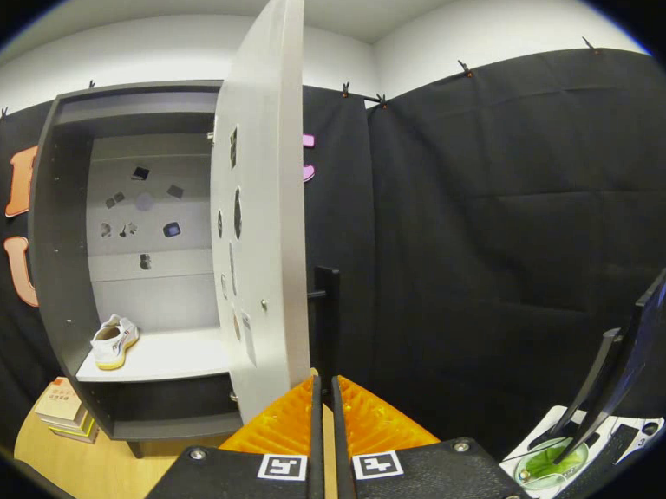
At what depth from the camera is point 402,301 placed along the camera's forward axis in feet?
3.584

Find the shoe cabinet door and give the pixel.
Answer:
(263, 207)

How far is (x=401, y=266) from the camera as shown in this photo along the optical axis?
1099 mm

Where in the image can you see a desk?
(546, 437)

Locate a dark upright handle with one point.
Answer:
(327, 307)

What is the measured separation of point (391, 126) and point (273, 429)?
4.105ft

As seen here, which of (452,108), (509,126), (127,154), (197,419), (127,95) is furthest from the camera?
(452,108)

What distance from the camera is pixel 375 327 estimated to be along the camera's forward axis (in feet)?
3.880

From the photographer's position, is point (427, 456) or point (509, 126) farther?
point (509, 126)

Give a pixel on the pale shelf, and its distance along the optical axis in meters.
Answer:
(173, 359), 0.472 meters

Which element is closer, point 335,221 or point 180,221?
point 180,221

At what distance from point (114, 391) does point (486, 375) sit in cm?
116.0

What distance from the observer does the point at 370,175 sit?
3.792 feet

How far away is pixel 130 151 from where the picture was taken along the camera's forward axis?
588mm

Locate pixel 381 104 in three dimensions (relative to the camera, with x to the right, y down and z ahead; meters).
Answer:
(0.227, -0.761, 1.128)

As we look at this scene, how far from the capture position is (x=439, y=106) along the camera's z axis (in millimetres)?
920

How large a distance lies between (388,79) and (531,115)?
80.7cm

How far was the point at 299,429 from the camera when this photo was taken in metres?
0.087

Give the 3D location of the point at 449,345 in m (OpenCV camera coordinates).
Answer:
(0.431, 0.394, 0.922)

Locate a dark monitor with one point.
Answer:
[631,345]

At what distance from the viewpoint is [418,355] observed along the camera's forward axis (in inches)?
40.31

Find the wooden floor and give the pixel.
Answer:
(102, 467)

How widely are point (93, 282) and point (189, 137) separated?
530 millimetres
